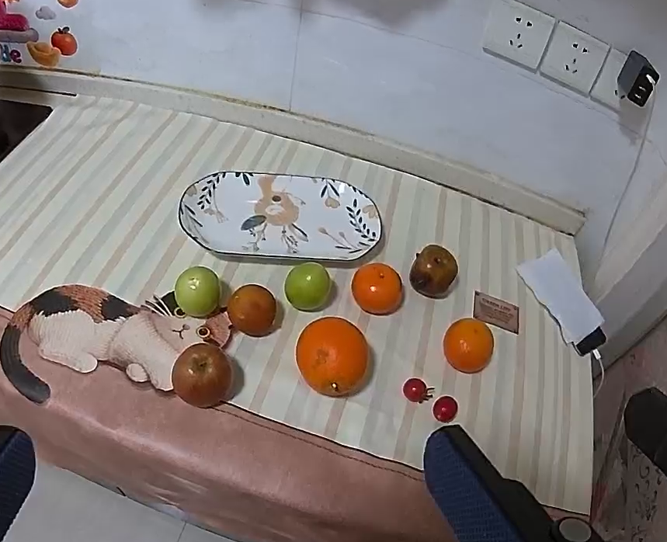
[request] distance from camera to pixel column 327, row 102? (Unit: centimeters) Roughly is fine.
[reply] ~74 centimeters
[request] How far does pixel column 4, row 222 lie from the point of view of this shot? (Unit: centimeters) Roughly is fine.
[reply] ~57 centimeters
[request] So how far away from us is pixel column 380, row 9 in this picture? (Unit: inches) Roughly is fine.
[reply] ~24 inches
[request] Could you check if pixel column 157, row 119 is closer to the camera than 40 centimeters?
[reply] nope
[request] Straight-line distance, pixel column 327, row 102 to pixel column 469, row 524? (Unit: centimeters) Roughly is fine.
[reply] ~73 centimeters
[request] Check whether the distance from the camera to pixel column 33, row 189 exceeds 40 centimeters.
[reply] yep
